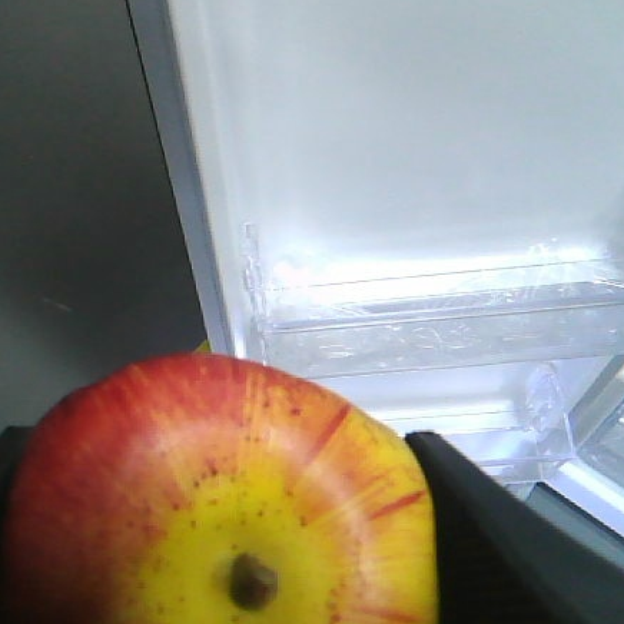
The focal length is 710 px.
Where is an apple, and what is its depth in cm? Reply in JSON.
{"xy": [216, 515], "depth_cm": 9.1}
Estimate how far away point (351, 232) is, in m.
0.466
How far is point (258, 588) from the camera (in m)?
0.089
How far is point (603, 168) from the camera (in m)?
0.437
